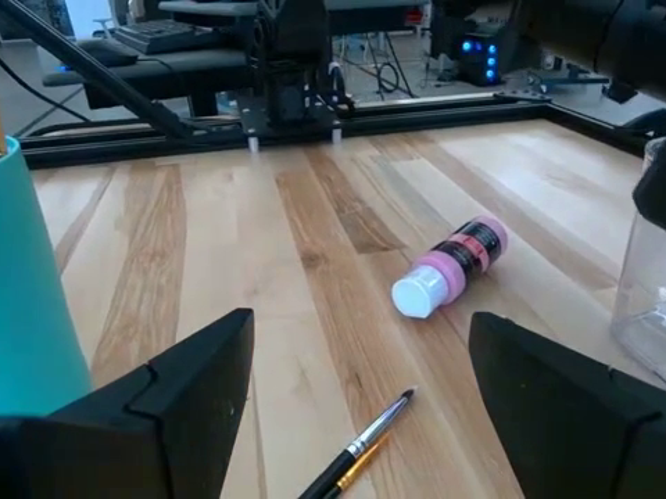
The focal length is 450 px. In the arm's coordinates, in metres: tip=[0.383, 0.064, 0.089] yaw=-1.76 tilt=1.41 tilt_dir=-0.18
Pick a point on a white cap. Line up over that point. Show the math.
White cap: at (421, 290)
Spot straight below the gripper: below the picture
Error right in the picture ~ 0.043 m
Error up in the picture ~ 0.132 m
Picture right, in the arm's axes = (cos(yaw), sin(yaw)) = (cos(-1.76), sin(-1.76)) = (-0.188, -0.982)
Picture up, in the arm's axes = (-sin(yaw), cos(yaw)) = (0.982, -0.188)
Move = error right * picture right + error up * picture up = 0.043 * (-0.188, -0.982) + 0.132 * (0.982, -0.188) = (0.122, -0.067) m
Target = tip + move = (0.383, 0.064) + (0.122, -0.067) = (0.505, -0.003) m
Length of the move = sqrt(0.122**2 + (-0.067)**2) = 0.139 m
Lined up already (within 0.02 m)? 0.139 >= 0.02, so no
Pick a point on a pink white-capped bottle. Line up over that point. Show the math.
Pink white-capped bottle: at (461, 258)
Spot straight below the gripper: below the picture
Error right in the picture ~ 0.072 m
Error up in the picture ~ 0.155 m
Picture right, in the arm's axes = (cos(yaw), sin(yaw)) = (cos(-1.76), sin(-1.76)) = (-0.188, -0.982)
Picture up, in the arm's axes = (-sin(yaw), cos(yaw)) = (0.982, -0.188)
Move = error right * picture right + error up * picture up = 0.072 * (-0.188, -0.982) + 0.155 * (0.982, -0.188) = (0.139, -0.100) m
Target = tip + move = (0.383, 0.064) + (0.139, -0.100) = (0.522, -0.036) m
Length of the move = sqrt(0.139**2 + (-0.100)**2) = 0.171 m
Lined up already (within 0.02 m)? 0.171 >= 0.02, so no
